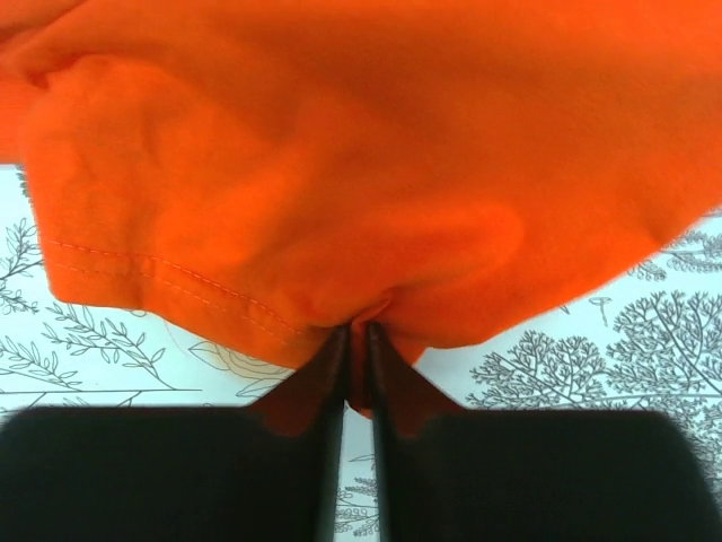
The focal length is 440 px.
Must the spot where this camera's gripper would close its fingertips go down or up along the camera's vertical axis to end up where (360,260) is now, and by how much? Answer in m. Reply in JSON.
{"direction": "up", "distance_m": 0.024}

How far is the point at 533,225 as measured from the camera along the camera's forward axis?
127 millimetres

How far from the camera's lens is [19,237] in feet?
0.48

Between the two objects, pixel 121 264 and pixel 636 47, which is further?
pixel 121 264

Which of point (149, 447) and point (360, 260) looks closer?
point (149, 447)

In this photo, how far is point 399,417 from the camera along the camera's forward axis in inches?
2.84

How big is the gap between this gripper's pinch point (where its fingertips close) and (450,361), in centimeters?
3.5

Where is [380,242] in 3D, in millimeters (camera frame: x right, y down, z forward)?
(6, -10, 131)

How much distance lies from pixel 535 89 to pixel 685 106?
39 millimetres

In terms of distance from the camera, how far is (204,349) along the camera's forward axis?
160 millimetres

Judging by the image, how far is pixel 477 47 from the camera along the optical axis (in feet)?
0.36

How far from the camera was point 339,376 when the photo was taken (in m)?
0.10

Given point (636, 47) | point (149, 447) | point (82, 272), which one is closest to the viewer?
point (149, 447)

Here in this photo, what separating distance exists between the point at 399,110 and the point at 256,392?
0.11 meters

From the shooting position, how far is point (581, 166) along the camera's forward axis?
0.12m

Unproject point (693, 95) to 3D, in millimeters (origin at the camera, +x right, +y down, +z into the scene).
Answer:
(84, -46, 111)

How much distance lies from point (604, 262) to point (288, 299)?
0.320 feet

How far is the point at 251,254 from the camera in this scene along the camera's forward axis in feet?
0.45

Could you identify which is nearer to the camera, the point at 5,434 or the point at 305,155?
the point at 5,434

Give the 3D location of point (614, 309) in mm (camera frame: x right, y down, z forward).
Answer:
(82, 11, 143)

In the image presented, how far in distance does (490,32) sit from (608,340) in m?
0.10

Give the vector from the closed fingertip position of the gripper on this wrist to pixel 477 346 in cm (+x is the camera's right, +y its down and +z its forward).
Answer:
(4.1, 0.5, 0.3)

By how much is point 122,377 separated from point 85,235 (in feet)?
0.21

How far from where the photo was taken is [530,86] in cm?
11.2

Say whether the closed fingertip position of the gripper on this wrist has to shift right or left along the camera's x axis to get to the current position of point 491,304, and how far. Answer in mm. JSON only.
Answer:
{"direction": "right", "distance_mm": 42}

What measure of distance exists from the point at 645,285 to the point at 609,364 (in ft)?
0.10

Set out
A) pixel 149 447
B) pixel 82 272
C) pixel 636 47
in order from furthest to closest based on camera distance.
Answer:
pixel 82 272 > pixel 636 47 > pixel 149 447
